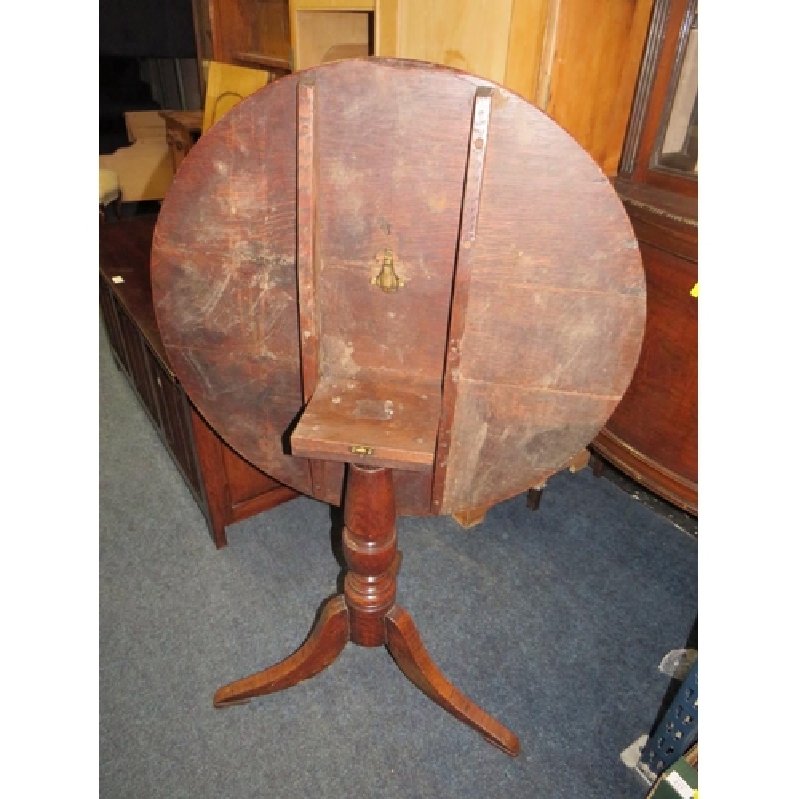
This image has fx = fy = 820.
Operator: What is the depth separation between the wooden table leg foot at (438, 683) and pixel (342, 45), the farther of the two (meters)? Roughly is fine. Leave out the unit.
Robot: 0.6
Operator: Need depth of pixel (497, 553) from the camera. Use meters. Roughly is fine. Leave out the unit.
Robot: 2.1
Operator: What distance separates the tilt-top table from the camera (meters)? Roughly is fine. Leave out the unit.
Robot: 1.3
Operator: Which of the table pedestal base and pixel (462, 555) is the camera farther from?
Robot: pixel (462, 555)
Operator: I'd like the distance from the camera to pixel (576, 202). Use meters. Roughly is fine. Leave out the unit.
Robot: 1.2
Operator: how far between the table pedestal base at (368, 616) and pixel (576, 202)
Use meters. Roughly is fine. Leave out the unit.
Robot: 0.8
